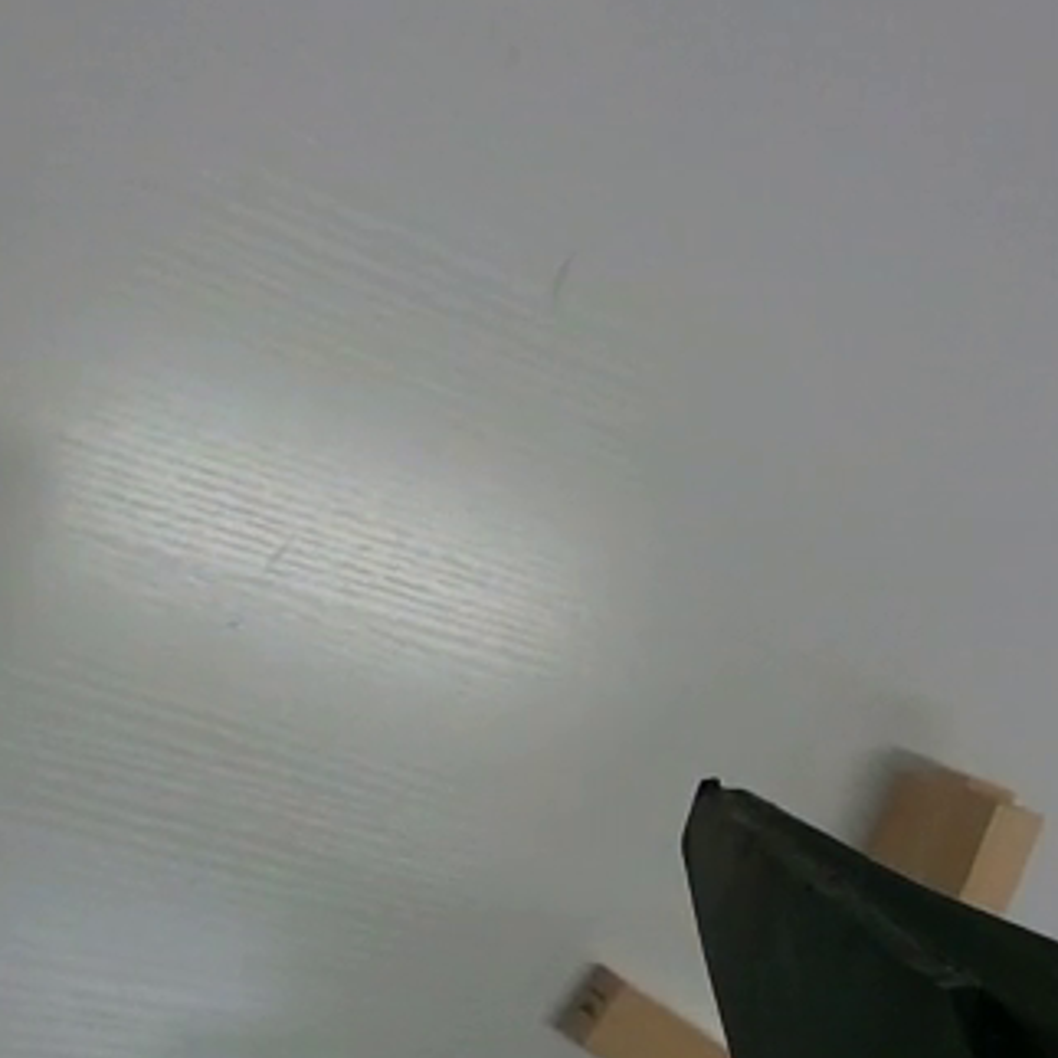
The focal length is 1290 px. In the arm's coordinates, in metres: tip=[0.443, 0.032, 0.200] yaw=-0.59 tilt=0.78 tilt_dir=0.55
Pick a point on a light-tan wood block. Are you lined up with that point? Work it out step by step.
Light-tan wood block: pixel (958, 836)
Spot straight below the gripper: (35, 601)
Offset right in the image ≈ 0.293 m
Offset up in the image ≈ -0.092 m
Image right, in the arm's axes = (cos(yaw), sin(yaw)) = (cos(-0.59), sin(-0.59)) = (0.831, -0.556)
Image up, in the arm's axes = (-sin(yaw), cos(yaw)) = (0.556, 0.831)
Move = offset right × image right + offset up × image up = 0.293 × (0.831, -0.556) + (-0.092) × (0.556, 0.831) = (0.192, -0.239) m
Goal = tip + move = (0.443, 0.032) + (0.192, -0.239) = (0.635, -0.207) m
Length of the move = √(0.192² + (-0.239)²) = 0.307 m
Lined up (within 0.02 m)? 0.307 ≥ 0.02, so no
